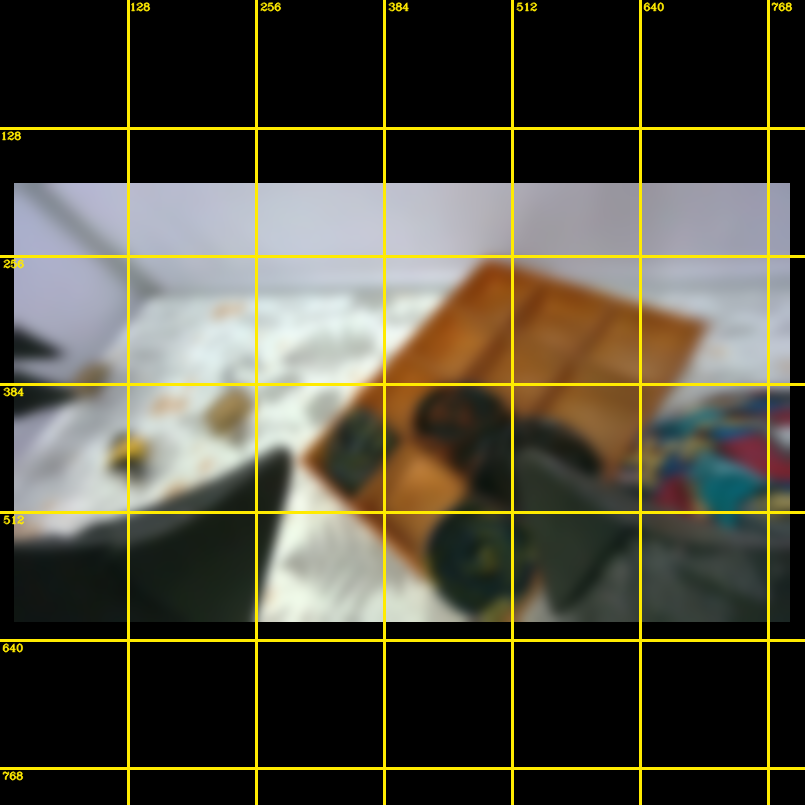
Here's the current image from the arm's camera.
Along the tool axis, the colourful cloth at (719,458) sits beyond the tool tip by three inches.
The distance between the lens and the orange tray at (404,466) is seventeen inches.
